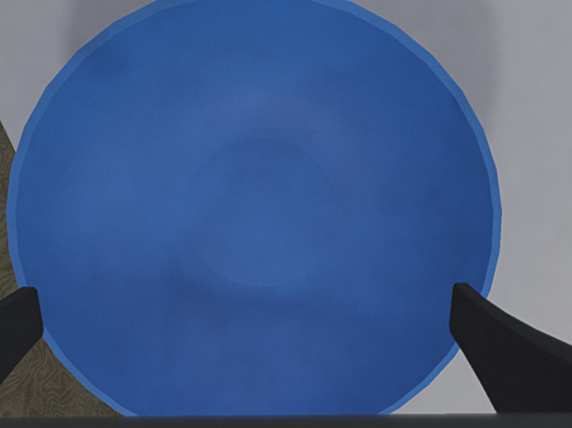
the bowl at pixel (252,208) depth - 19.5 cm
closer to viewer the point at (442,131) vs the point at (536,223) - the point at (442,131)
the point at (256,209) observed depth - 19.5 cm
the point at (421,248) depth value - 18.3 cm
depth at the point at (137,248) - 19.1 cm
the point at (137,162) distance from viewpoint - 18.0 cm
camera range to the point at (105,135) - 16.5 cm
